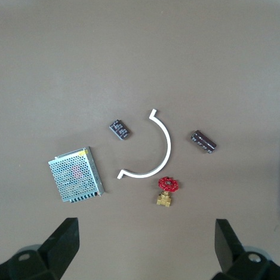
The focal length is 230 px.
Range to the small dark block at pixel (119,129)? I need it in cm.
About 58.5 centimetres.
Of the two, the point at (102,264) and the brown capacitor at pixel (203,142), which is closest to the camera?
The brown capacitor at pixel (203,142).
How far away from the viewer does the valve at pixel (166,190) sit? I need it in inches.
About 22.5 inches.
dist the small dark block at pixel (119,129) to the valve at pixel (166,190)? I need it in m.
About 0.192 metres.
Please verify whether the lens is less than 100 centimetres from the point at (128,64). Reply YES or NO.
YES.
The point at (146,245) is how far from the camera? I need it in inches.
About 24.9 inches.
